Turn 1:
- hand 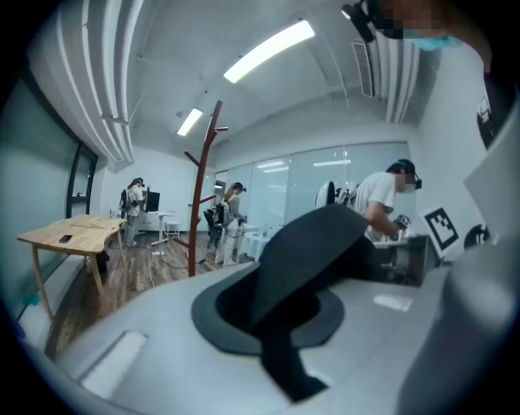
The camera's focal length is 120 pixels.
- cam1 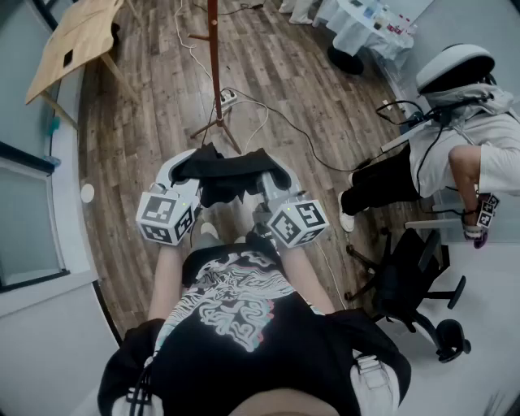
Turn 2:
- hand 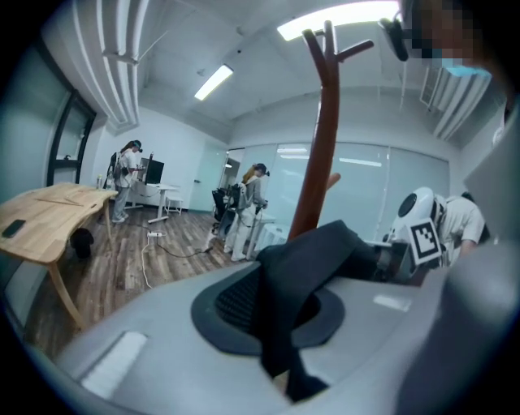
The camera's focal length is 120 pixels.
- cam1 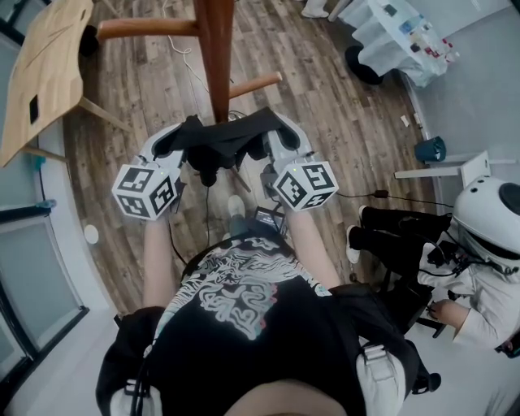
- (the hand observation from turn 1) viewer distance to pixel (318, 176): 2.2 m
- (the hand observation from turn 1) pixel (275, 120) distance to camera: 3.0 m
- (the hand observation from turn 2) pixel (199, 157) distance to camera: 3.5 m
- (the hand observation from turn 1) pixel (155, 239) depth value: 2.7 m
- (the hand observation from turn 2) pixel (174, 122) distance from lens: 2.6 m
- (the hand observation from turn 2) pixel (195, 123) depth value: 3.1 m
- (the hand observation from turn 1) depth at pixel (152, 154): 3.0 m
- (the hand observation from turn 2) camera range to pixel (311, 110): 2.3 m
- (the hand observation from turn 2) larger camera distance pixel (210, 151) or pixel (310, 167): pixel (210, 151)
